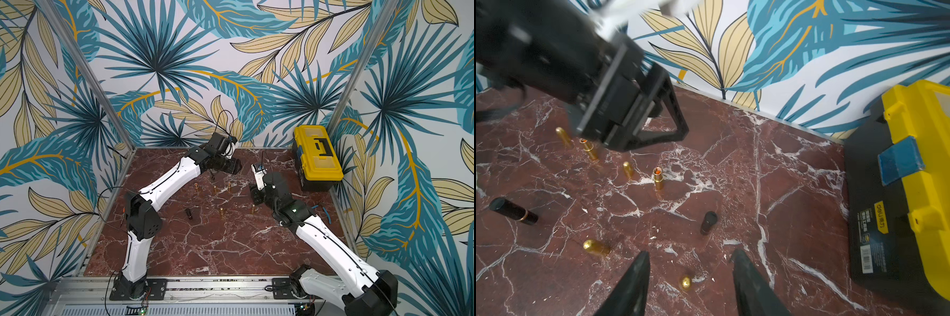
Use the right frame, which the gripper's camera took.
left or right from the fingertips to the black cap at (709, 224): right
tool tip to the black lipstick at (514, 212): 34.2 cm
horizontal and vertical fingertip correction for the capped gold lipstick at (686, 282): 0.7 cm to the left and 15.9 cm down
